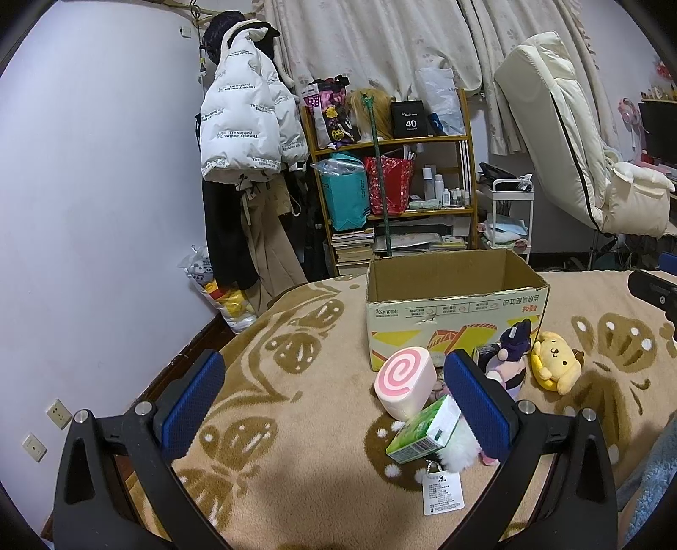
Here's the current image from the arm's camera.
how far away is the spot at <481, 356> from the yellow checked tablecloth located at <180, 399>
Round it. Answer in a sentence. This photo doesn't show any yellow checked tablecloth.
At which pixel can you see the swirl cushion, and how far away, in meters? <404, 383>, 0.25 metres
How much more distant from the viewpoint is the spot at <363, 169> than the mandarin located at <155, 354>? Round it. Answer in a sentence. I can't answer that: there isn't a mandarin in the photo.
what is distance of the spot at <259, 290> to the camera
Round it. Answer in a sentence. I'd estimate 1.16 metres.
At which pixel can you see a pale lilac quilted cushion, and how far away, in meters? I'd need a view that shows the pale lilac quilted cushion, and this one doesn't.
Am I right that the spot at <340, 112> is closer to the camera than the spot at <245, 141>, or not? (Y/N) N
